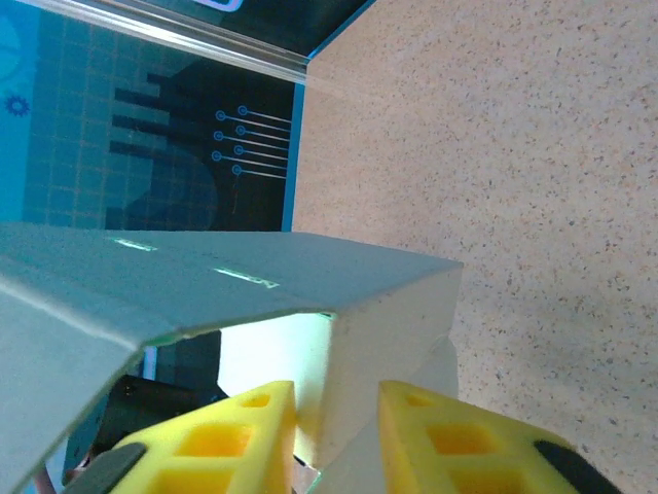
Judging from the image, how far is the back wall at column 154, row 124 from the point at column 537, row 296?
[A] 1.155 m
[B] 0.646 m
[B]

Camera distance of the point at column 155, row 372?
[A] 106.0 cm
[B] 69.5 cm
[B]

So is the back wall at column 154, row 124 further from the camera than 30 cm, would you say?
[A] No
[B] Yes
[B]

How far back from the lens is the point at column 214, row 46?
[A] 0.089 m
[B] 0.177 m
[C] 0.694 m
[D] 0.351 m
[C]

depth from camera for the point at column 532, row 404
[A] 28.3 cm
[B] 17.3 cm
[A]

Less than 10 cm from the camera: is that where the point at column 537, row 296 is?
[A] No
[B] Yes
[A]

